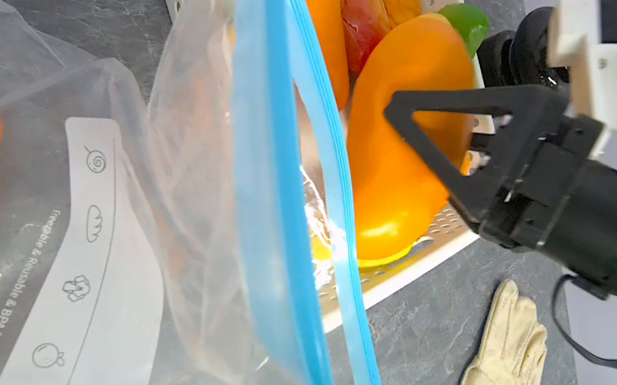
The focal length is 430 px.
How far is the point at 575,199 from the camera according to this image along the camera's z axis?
18.5 centimetres

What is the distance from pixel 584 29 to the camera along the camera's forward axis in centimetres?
20.9

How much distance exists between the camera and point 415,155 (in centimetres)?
20.0

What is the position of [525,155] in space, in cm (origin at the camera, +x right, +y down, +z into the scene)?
(9.3, -1.5, 17.9)

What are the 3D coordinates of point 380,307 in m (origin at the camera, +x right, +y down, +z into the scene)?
(0.071, 0.104, 0.410)

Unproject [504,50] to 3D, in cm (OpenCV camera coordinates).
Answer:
(22.5, -15.2, 48.2)

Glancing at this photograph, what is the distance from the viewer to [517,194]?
7.43 inches

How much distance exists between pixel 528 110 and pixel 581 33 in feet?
0.223

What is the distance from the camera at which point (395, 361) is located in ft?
1.358

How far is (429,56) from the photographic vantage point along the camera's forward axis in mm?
217

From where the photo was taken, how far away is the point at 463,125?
0.206 metres

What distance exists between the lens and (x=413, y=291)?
43.8 centimetres

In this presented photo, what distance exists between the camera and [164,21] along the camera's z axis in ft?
1.065
